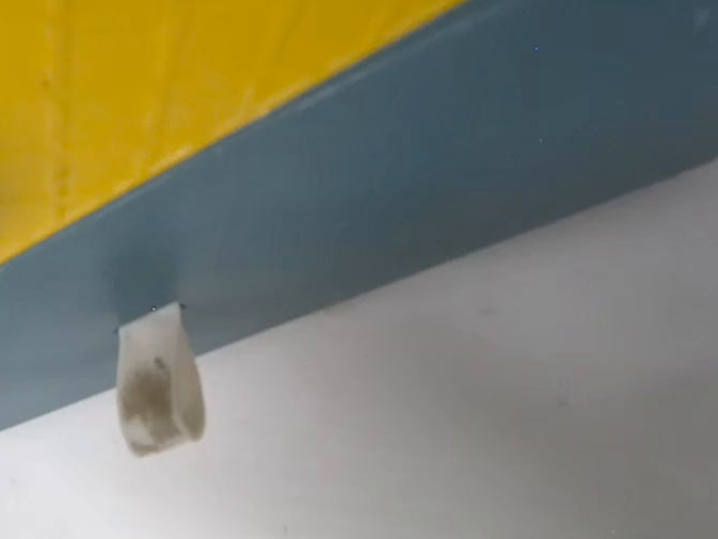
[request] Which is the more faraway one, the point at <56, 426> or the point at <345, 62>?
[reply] The point at <56, 426>
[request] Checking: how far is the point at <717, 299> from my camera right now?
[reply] 0.135 metres
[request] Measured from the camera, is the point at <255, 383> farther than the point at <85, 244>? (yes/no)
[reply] Yes
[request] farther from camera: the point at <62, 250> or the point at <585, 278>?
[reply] The point at <585, 278>
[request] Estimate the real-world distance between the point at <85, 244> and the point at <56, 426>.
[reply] 0.102 metres
